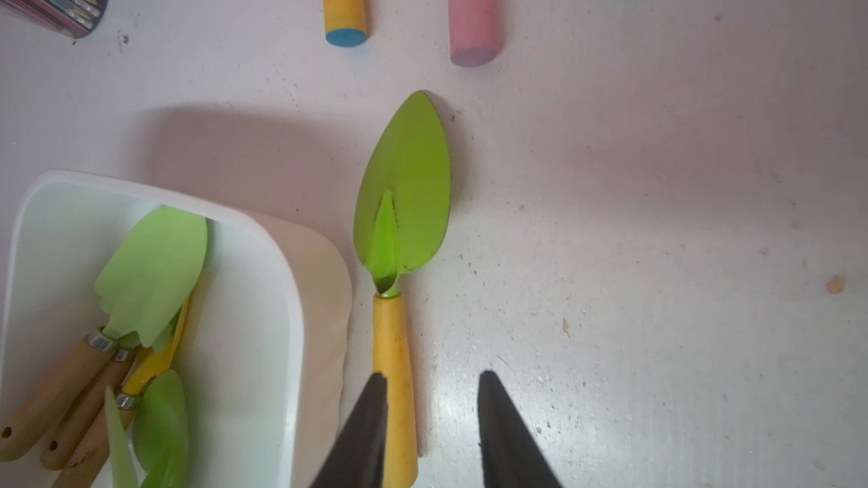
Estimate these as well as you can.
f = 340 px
For the pointed green shovel at pixel (404, 191) to have a larger x coordinate than the lime shovel at pixel (148, 277), which way must the x-axis increase across the image: right or left? Answer in JSON.
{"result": "right"}
Right or left: which direction should I push the handle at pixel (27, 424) to close its gap with the photo's centre line? Answer in JSON.
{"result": "right"}
If the pointed green shovel at pixel (404, 191) were spun around to face directly toward the handle, which side of the picture would it be facing, right or left? Answer in JSON.
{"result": "left"}
Which of the pointed green shovel at pixel (404, 191) or the handle survives longer if the picture is cropped upward from its bottom? Answer in JSON.
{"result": "the pointed green shovel"}
With image rows numbered from the top starting at zero, is the row number of the lime shovel at pixel (148, 277) larger than that of the handle? Answer in JSON.
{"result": "no"}
